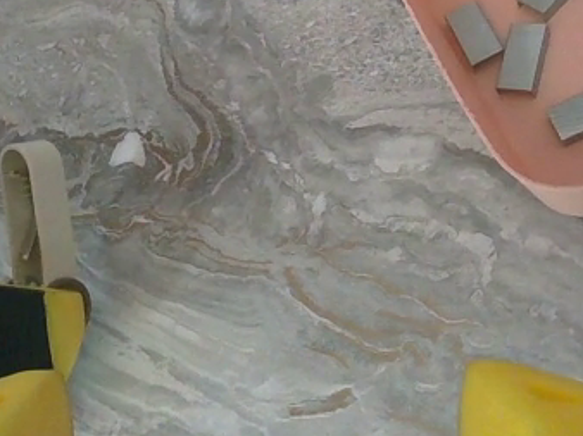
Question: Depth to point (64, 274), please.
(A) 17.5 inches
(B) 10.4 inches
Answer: B

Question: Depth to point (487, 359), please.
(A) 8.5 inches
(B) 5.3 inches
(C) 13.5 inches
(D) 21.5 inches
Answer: A

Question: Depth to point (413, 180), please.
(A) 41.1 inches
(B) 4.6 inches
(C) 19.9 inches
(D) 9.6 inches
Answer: D

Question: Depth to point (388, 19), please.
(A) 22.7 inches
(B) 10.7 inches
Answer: B

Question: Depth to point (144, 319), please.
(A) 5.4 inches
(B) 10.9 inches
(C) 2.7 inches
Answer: B

